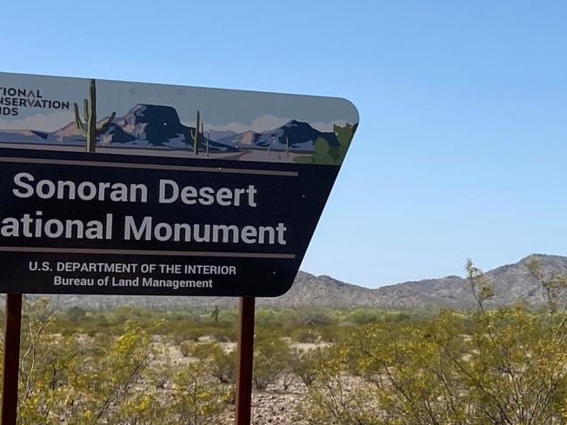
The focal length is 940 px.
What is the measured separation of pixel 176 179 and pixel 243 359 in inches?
41.8

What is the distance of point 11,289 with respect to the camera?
4.70 m

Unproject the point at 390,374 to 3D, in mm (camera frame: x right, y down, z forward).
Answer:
(989, 1503, 8701)

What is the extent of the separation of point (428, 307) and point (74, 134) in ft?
186

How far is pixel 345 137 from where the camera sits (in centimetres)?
518

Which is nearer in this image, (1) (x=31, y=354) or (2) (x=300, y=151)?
(2) (x=300, y=151)

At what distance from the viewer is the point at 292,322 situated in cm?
4557

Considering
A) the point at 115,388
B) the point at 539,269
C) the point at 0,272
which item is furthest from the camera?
the point at 539,269

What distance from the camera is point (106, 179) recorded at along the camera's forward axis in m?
4.81

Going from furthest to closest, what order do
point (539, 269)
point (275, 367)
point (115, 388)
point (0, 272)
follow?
point (275, 367) → point (539, 269) → point (115, 388) → point (0, 272)

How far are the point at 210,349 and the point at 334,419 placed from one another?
11.4 m

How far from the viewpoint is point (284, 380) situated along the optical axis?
70.9ft

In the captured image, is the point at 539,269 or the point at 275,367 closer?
the point at 539,269

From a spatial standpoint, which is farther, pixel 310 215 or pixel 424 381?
pixel 424 381

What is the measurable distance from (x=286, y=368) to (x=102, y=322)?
9923 mm

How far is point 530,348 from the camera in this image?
27.2ft

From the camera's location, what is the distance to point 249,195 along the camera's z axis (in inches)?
197

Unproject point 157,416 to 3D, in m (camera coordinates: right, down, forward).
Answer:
(-1.33, 2.16, 9.84)

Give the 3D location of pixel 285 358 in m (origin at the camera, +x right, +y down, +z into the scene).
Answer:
(0.05, 3.35, 21.44)

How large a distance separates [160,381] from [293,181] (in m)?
13.9

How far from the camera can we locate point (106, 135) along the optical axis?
4.81 meters

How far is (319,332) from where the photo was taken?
1324 inches

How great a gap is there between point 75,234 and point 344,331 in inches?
241
